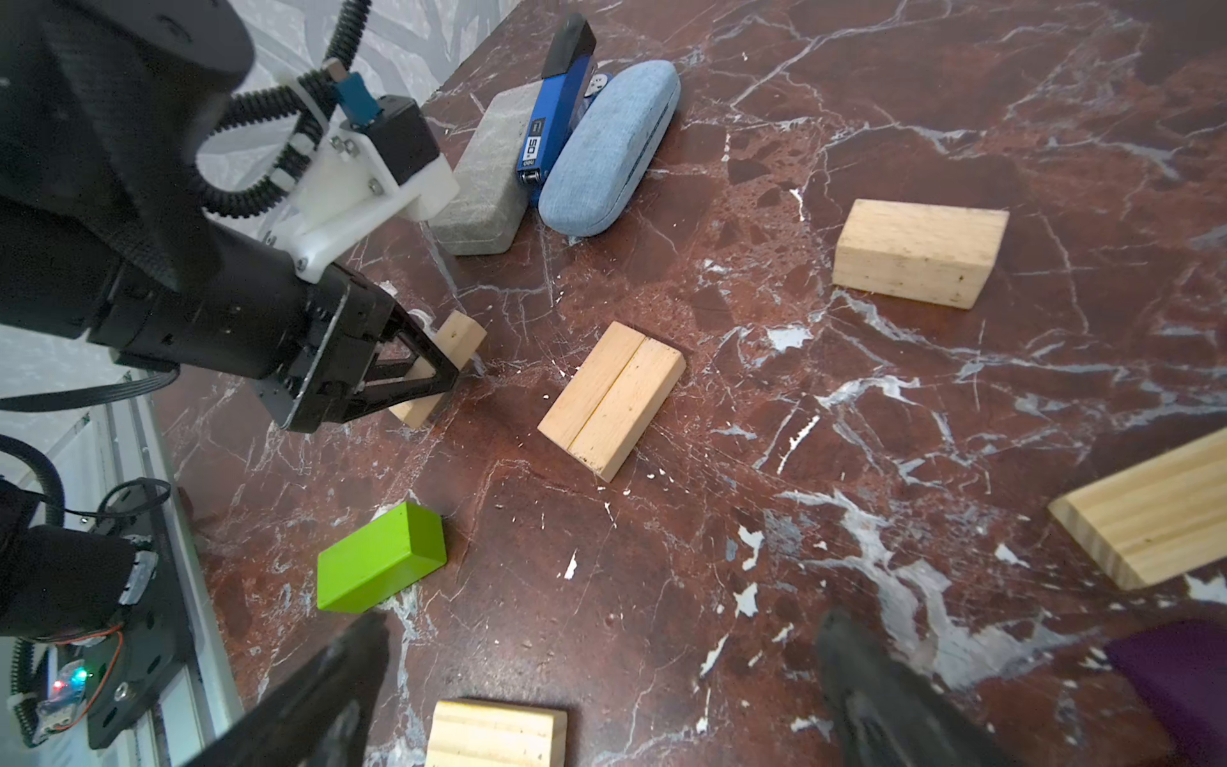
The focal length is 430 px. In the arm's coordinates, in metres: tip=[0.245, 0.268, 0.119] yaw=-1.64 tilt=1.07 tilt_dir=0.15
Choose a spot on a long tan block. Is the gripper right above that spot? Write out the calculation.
Long tan block: at (909, 251)
Where the gripper would land: (691, 652)
Offset right in the image ≈ 0.123 m
Offset up in the image ≈ 0.143 m
Image right, in the arm's axes = (cos(yaw), sin(yaw)) = (cos(-1.64), sin(-1.64)) = (-0.069, -0.998)
Image up, in the arm's axes = (-sin(yaw), cos(yaw)) = (0.998, -0.069)
Move = offset right × image right + offset up × image up = 0.123 × (-0.069, -0.998) + 0.143 × (0.998, -0.069) = (0.134, -0.133) m
Goal = tip + move = (0.245, 0.268) + (0.134, -0.133) = (0.379, 0.135) m
Distance to move = √(0.134² + (-0.133)²) = 0.189 m
Lined up (within 0.02 m)? 0.189 ≥ 0.02, so no
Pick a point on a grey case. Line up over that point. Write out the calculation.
Grey case: at (475, 227)
Where the gripper would land: (691, 652)
Offset right in the image ≈ -0.126 m
Offset up in the image ≈ 0.266 m
Image right, in the arm's axes = (cos(yaw), sin(yaw)) = (cos(-1.64), sin(-1.64)) = (-0.069, -0.998)
Image up, in the arm's axes = (-sin(yaw), cos(yaw)) = (0.998, -0.069)
Move = offset right × image right + offset up × image up = -0.126 × (-0.069, -0.998) + 0.266 × (0.998, -0.069) = (0.274, 0.107) m
Goal = tip + move = (0.245, 0.268) + (0.274, 0.107) = (0.519, 0.375) m
Distance to move = √(0.274² + 0.107²) = 0.294 m
Lined up before moving (within 0.02 m)? 0.294 ≥ 0.02, so no
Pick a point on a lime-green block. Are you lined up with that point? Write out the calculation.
Lime-green block: at (390, 552)
Where the gripper would land: (691, 652)
Offset right in the image ≈ -0.145 m
Offset up in the image ≈ 0.044 m
Image right, in the arm's axes = (cos(yaw), sin(yaw)) = (cos(-1.64), sin(-1.64)) = (-0.069, -0.998)
Image up, in the arm's axes = (-sin(yaw), cos(yaw)) = (0.998, -0.069)
Move = offset right × image right + offset up × image up = -0.145 × (-0.069, -0.998) + 0.044 × (0.998, -0.069) = (0.054, 0.142) m
Goal = tip + move = (0.245, 0.268) + (0.054, 0.142) = (0.299, 0.410) m
Distance to move = √(0.054² + 0.142²) = 0.152 m
Lined up (within 0.02 m)? 0.152 ≥ 0.02, so no
